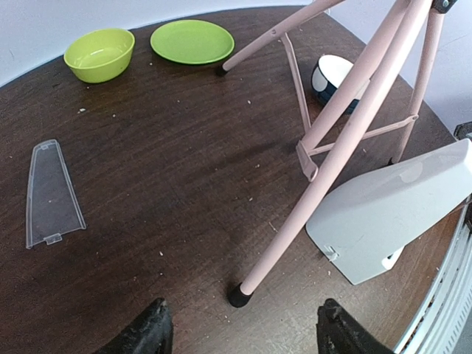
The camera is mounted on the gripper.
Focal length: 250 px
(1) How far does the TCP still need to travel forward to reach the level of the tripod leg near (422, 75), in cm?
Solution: About 15.1 cm
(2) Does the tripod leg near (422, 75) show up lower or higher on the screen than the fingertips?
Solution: Higher
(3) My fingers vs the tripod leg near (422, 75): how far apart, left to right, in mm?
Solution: Right: 174 mm
